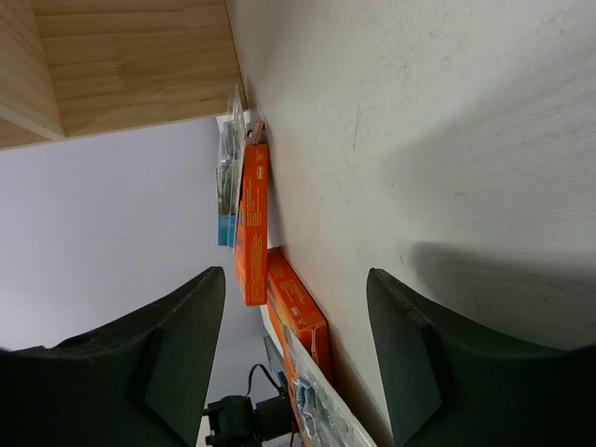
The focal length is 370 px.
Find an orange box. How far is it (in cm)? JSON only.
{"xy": [251, 225], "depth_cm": 38.3}
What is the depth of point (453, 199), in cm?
11.5
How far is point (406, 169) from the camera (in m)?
0.137
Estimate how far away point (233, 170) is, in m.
0.391
